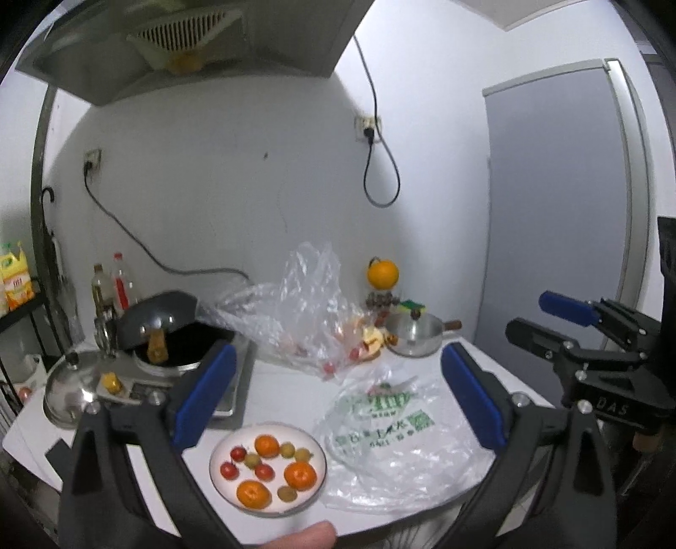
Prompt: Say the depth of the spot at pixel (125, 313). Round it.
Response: approx. 49cm

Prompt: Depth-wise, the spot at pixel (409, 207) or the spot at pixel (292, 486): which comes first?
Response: the spot at pixel (292, 486)

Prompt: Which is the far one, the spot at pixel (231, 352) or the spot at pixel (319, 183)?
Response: the spot at pixel (319, 183)

